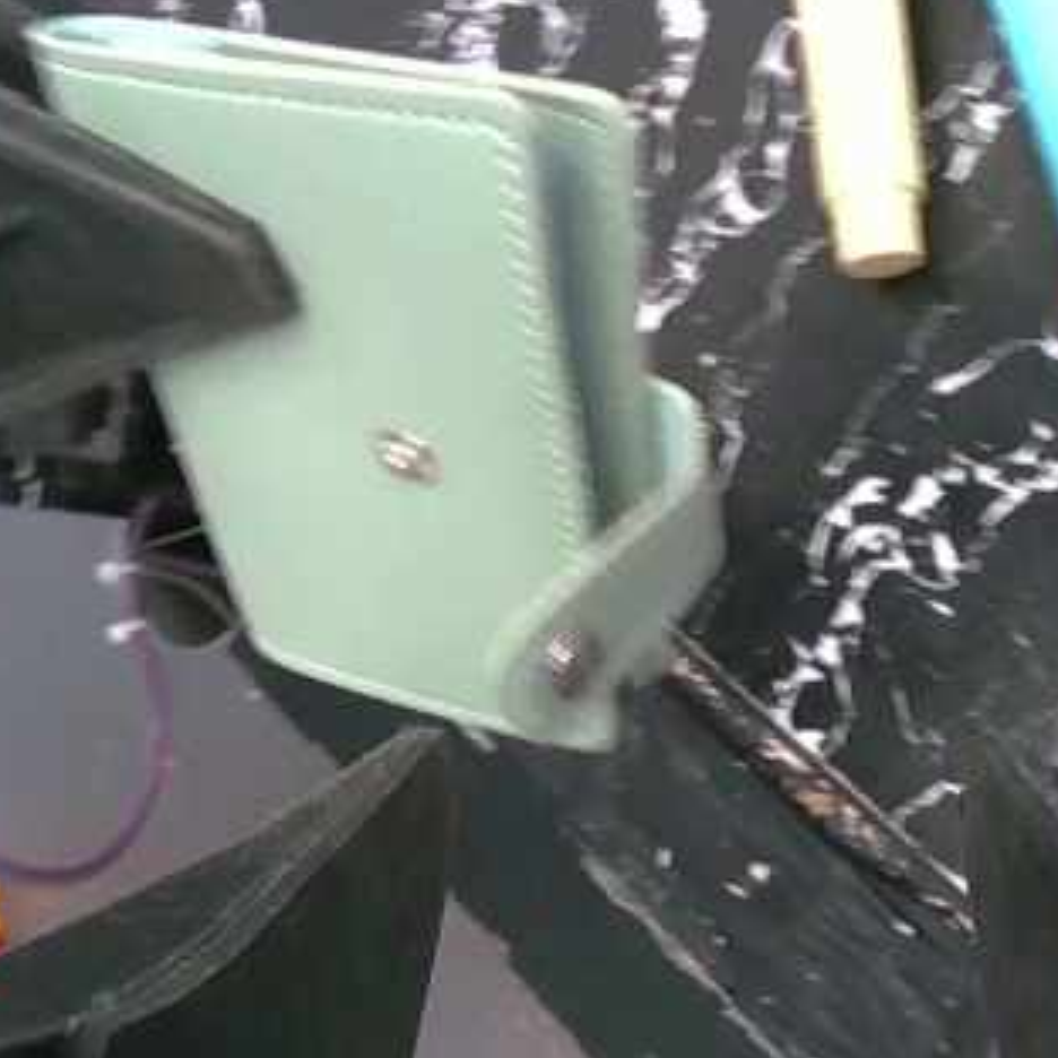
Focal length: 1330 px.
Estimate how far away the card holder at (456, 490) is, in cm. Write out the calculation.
Real span ≈ 9.5 cm
Opposite edges: (315, 46), (573, 746)
Span in the image = sqrt((573 - 315)^2 + (746 - 46)^2) = 746 px
Depth = focal length * real span / span in the image = 1330 * 9.5 / 746 = 16.9 cm
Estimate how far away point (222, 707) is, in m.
0.57
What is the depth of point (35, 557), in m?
0.63
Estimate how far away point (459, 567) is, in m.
0.19
